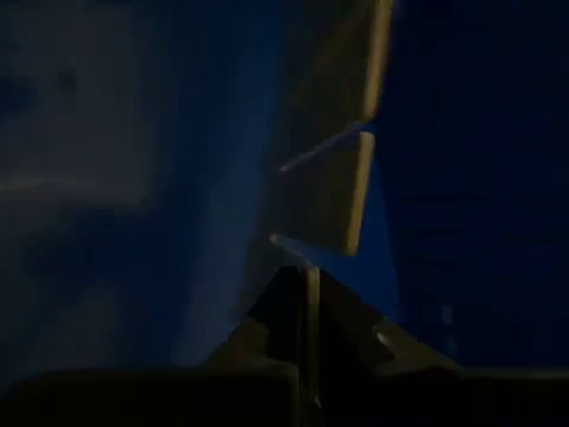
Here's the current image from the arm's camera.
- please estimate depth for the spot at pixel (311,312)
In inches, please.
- 3.5 inches
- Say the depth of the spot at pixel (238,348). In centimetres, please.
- 6.2 centimetres
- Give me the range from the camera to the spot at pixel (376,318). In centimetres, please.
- 7.4 centimetres
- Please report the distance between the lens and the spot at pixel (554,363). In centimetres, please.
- 25.6 centimetres
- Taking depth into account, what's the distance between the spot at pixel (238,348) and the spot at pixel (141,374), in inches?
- 1.1 inches
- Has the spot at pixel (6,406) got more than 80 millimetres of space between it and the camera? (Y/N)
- N
